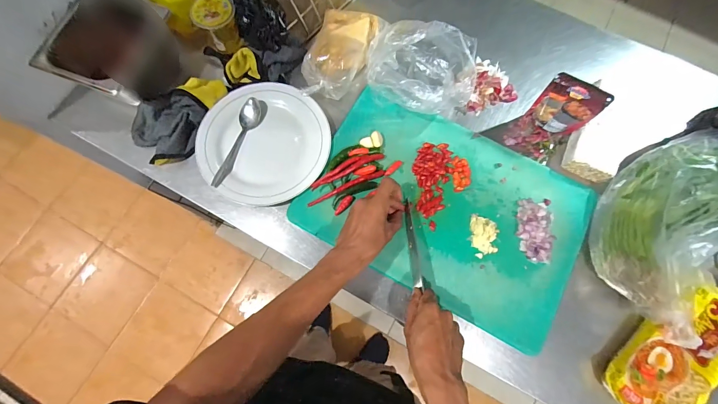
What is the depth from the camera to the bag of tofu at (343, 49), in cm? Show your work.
Edges: (354, 10), (311, 94)
Actual span across the view ≈ 16.4 cm
Span in pixels = √((354 - 311)² + (94 - 10)²) = 94 px
Focal length ≈ 330 px
Distance = focal length · actual span / span in pixels = 330 · 16.4 / 94 = 57.6 cm
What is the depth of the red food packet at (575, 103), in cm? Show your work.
Edges: (588, 83), (549, 133)
Actual span across the view ≈ 10.6 cm
Span in pixels = √((588 - 549)² + (133 - 83)²) = 63 px
Distance = focal length · actual span / span in pixels = 330 · 10.6 / 63 = 55.5 cm
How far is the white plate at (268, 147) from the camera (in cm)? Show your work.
Edges: (195, 144), (331, 144)
Actual span across the view ≈ 23.4 cm
Span in pixels = 331 - 195 = 136 px
Distance = focal length · actual span / span in pixels = 330 · 23.4 / 136 = 56.8 cm
